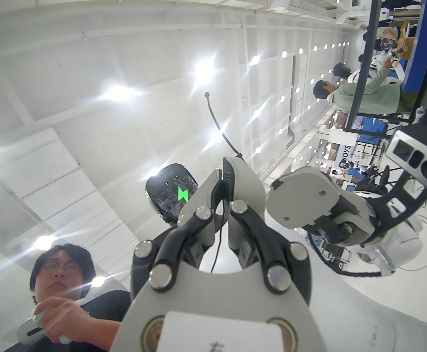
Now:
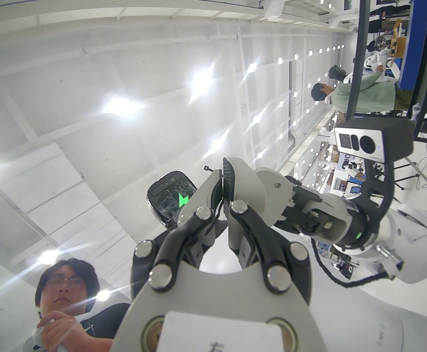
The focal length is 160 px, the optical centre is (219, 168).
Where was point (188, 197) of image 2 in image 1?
[188, 191]
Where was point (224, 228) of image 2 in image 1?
[222, 223]
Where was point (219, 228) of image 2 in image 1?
[218, 223]
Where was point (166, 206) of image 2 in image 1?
[165, 199]
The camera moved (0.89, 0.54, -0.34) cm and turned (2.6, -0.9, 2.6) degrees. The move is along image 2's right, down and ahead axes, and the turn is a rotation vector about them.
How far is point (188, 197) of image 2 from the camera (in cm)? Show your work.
Match in image 1: (188, 191)
Lens distortion: small
Corrected for the turn = (188, 191) rotated by (-2.6, 0.9, -2.6) degrees = (192, 200)
Parallax in x = 192 − 188 = 4 px, too small to triangulate
Estimated depth ≈ 49.9 cm
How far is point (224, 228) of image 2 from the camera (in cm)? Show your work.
Match in image 1: (222, 223)
Lens distortion: small
Corrected for the turn = (222, 223) rotated by (-2.6, 0.9, -2.6) degrees = (227, 231)
Parallax in x = 227 − 224 = 3 px, too small to triangulate
Estimated depth ≈ 45.1 cm
